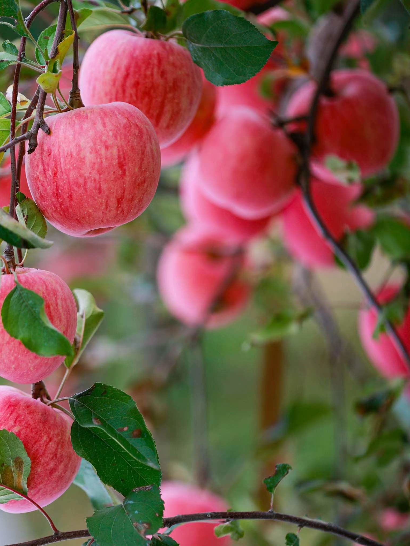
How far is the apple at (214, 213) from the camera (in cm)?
258.8
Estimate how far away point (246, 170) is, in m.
2.442
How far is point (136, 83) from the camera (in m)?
2.276
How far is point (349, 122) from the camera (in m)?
2.434
